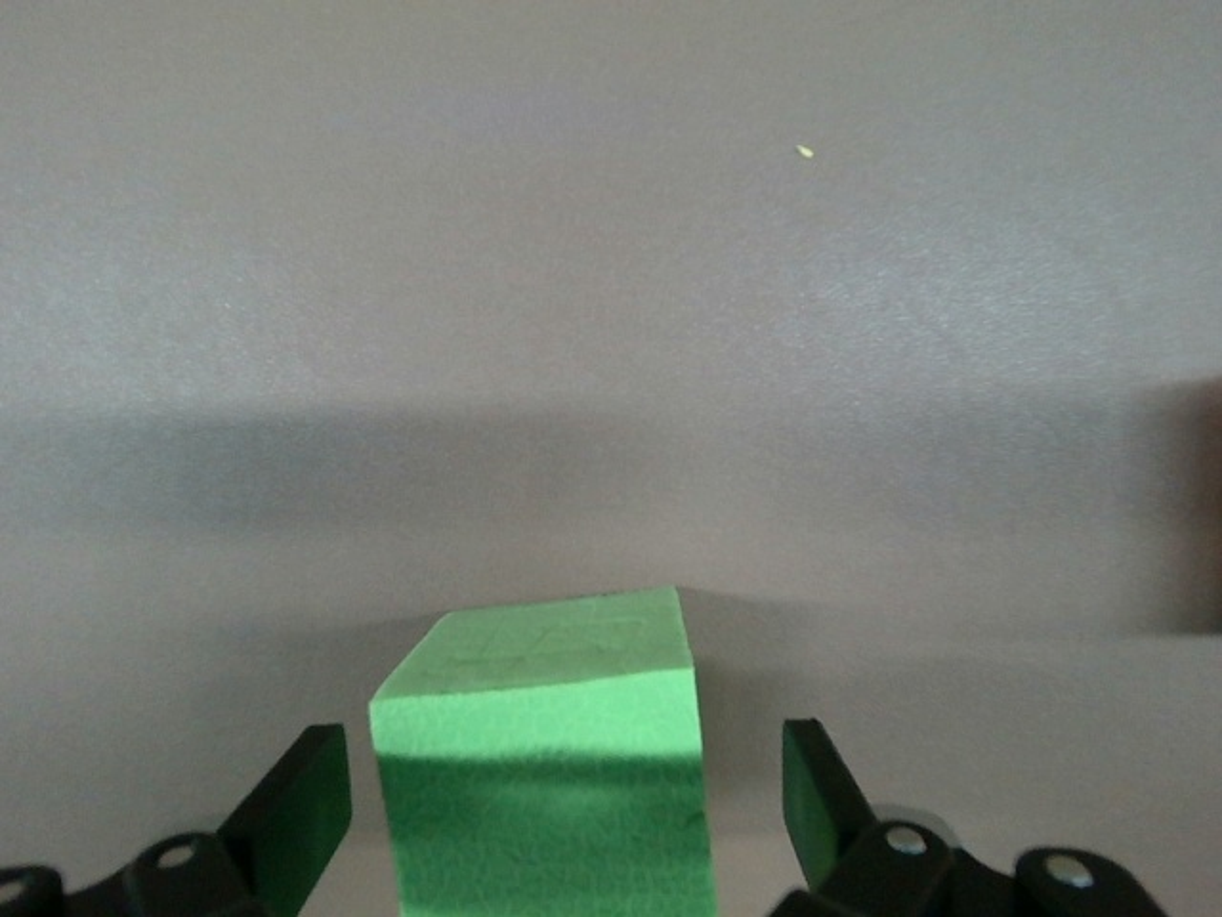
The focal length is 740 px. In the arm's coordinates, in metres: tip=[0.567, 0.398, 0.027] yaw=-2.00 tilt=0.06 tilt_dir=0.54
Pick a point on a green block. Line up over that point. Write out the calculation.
Green block: pixel (545, 767)
Going straight down, the gripper lands at: (566, 730)
Error right in the image ≈ 0.000 m
Error up in the image ≈ 0.010 m, after correcting for the viewing angle (in raw pixels, the point is below the landing spot)
Image right, in the arm's axes = (cos(yaw), sin(yaw)) = (cos(-2.00), sin(-2.00)) = (-0.416, -0.909)
Image up, in the arm's axes = (-sin(yaw), cos(yaw)) = (0.909, -0.416)
Move = error right · image right + error up · image up = 0.000 · (-0.416, -0.909) + 0.010 · (0.909, -0.416) = (0.009, -0.004) m
Target = tip + move = (0.567, 0.398) + (0.009, -0.004) = (0.576, 0.394) m
Distance to move = √(0.009² + (-0.004)²) = 0.010 m
Lined up before moving (within 0.02 m)? 0.010 < 0.02, so yes
